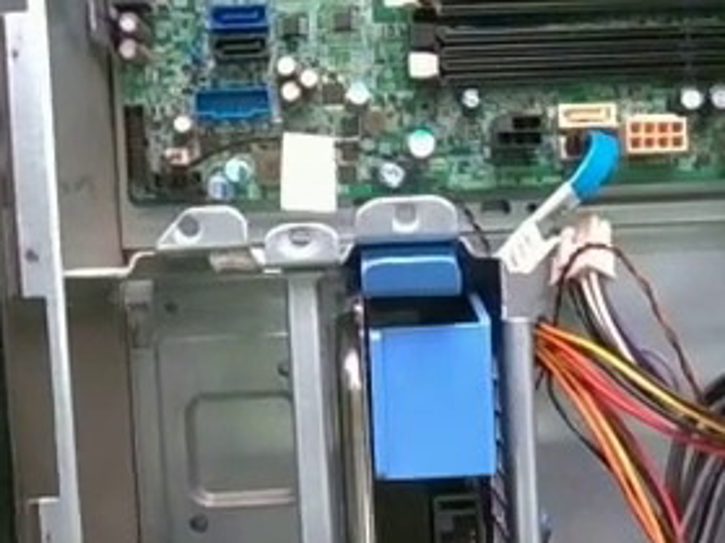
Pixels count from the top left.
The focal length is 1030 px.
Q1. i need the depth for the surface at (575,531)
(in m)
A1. 0.330

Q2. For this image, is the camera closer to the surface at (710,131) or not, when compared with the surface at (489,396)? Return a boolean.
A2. False

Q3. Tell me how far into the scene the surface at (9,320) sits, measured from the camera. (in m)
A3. 0.160

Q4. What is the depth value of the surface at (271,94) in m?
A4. 0.313

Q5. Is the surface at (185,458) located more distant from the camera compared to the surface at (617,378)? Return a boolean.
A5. True

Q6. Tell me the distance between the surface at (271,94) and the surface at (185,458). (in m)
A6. 0.118

